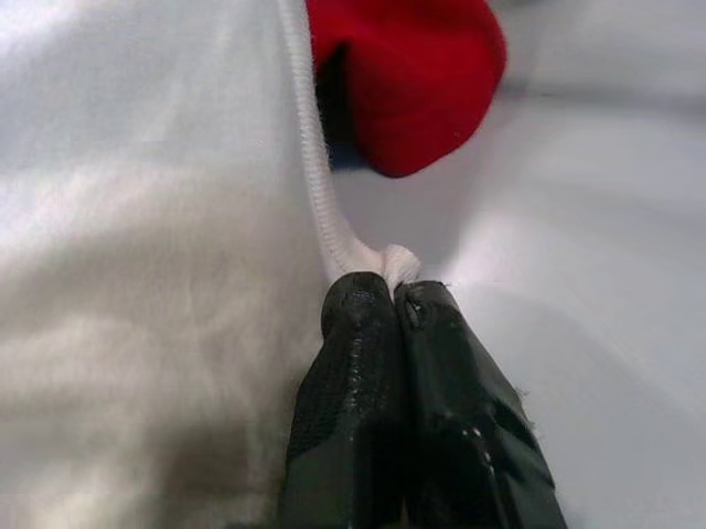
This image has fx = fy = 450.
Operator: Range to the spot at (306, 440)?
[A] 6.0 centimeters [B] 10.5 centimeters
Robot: A
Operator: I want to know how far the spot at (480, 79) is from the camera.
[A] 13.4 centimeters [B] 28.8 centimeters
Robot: A
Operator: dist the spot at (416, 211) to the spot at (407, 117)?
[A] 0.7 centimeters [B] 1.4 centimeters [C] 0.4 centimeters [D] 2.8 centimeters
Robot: D
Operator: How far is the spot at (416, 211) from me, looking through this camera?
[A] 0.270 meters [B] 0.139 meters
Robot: B
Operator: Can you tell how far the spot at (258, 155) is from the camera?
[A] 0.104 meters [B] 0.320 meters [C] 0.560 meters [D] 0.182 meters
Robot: A
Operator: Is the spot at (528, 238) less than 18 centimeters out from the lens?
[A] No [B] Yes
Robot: B
